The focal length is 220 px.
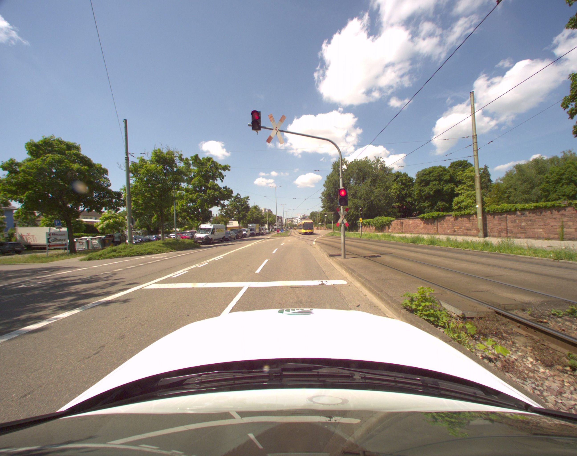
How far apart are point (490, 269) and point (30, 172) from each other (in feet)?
85.5

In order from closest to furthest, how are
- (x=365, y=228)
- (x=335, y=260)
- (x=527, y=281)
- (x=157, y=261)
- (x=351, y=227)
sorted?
(x=527, y=281) → (x=335, y=260) → (x=157, y=261) → (x=365, y=228) → (x=351, y=227)

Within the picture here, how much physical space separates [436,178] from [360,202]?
1744 inches

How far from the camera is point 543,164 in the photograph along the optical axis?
179 ft

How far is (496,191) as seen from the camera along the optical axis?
2333 inches

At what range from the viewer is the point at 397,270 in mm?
6509

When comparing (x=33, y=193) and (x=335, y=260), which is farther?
(x=33, y=193)

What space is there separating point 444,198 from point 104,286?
86.8m

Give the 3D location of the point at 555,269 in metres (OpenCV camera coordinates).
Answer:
(7.27, 1.15, 5.96)

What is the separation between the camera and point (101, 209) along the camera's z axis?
870 inches

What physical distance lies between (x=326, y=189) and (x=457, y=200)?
42.5 meters

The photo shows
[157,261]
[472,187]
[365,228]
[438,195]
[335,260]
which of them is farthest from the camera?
[438,195]

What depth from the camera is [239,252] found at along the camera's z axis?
47.7 ft

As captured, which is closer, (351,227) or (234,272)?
(234,272)

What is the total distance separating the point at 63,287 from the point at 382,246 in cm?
1536

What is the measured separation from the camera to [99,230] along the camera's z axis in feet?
143

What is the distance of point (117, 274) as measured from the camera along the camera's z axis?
26.6 ft

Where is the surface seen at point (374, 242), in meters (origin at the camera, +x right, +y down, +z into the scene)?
(6.79, 1.29, 17.94)

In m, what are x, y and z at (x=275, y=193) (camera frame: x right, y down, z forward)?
(-3.46, -6.83, 44.73)

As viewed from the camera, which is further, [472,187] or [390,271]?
[472,187]

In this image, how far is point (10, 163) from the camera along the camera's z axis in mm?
15691

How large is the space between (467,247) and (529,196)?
6894 centimetres

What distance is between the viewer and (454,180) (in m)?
74.6
